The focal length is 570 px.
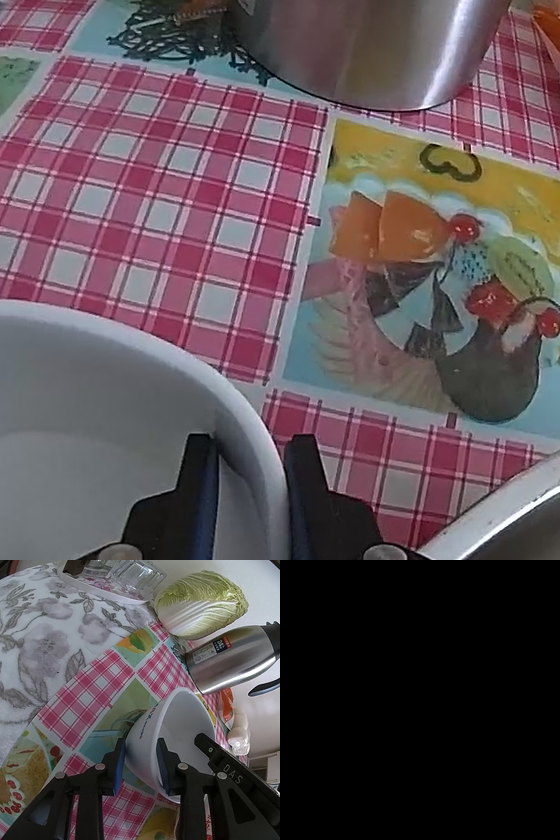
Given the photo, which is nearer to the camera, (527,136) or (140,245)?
(140,245)

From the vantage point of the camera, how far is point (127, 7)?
0.806 feet

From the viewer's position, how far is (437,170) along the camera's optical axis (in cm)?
22.2

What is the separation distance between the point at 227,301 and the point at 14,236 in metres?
0.080

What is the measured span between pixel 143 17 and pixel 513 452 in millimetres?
243

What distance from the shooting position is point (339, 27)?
203mm

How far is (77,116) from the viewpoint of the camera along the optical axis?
8.27 inches

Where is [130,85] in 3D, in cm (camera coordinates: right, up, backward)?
(-6.2, 8.2, -22.1)

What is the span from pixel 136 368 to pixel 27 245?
9.5 centimetres

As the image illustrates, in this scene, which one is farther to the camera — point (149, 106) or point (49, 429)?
point (149, 106)

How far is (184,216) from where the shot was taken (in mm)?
194

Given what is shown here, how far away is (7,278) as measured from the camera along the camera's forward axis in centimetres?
17.7

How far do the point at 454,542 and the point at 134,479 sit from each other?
0.088 metres

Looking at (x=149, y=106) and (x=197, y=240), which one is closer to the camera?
(x=197, y=240)

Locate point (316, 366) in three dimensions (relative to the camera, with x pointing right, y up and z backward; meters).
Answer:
(0.012, -0.027, -0.177)

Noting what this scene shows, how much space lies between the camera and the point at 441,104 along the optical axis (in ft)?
0.792

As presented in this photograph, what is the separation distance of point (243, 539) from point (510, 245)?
156 millimetres

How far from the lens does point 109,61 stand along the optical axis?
227 mm

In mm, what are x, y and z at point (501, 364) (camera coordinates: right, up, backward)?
(78, -29, -186)

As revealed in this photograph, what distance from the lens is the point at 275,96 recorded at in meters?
0.230

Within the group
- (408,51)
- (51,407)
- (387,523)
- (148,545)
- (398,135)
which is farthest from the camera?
(398,135)

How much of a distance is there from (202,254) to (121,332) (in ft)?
0.264

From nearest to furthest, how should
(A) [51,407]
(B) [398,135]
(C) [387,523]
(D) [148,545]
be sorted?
(D) [148,545]
(A) [51,407]
(C) [387,523]
(B) [398,135]
